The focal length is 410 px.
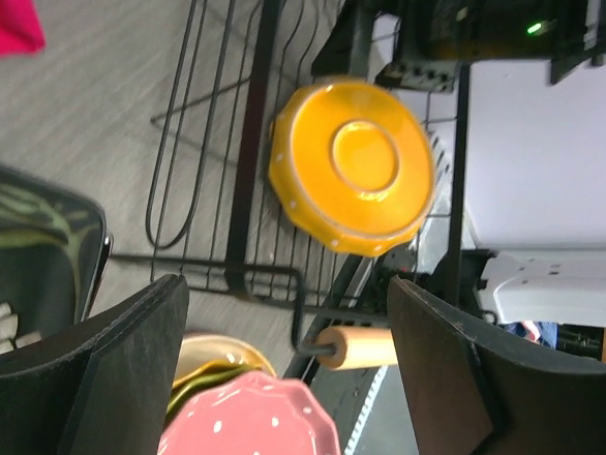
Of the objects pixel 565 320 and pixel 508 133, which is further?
pixel 508 133

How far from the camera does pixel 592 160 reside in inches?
23.90

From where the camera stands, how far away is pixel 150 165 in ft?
1.036

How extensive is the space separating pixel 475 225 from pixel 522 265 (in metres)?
0.401

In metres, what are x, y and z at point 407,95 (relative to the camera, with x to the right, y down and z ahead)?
(0.165, -0.207, 0.642)

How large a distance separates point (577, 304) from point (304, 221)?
26.7 centimetres

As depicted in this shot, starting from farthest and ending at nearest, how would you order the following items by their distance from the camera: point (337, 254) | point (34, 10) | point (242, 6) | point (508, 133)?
point (508, 133)
point (337, 254)
point (242, 6)
point (34, 10)

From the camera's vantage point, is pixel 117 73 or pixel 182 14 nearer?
pixel 117 73

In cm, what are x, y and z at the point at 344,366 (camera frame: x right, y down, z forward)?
(1.8, 6.1, 17.7)

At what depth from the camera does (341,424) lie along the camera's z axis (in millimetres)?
474

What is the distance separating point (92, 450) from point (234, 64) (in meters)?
0.363

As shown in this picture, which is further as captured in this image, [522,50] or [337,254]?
[337,254]

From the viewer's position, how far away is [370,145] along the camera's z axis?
1.371 feet

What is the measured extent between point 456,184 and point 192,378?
324 millimetres

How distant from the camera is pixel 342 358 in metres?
0.175

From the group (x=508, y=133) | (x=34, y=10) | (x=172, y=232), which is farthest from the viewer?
(x=508, y=133)

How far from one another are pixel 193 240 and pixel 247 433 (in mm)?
158

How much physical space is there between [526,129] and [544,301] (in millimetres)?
338

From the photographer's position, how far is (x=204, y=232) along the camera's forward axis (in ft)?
1.148

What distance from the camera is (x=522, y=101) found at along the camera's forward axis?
0.598 m

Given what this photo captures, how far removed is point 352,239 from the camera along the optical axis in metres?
0.393

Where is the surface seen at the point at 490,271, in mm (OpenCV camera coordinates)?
(199, 47, 432)

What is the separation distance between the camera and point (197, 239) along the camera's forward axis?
1.130 feet
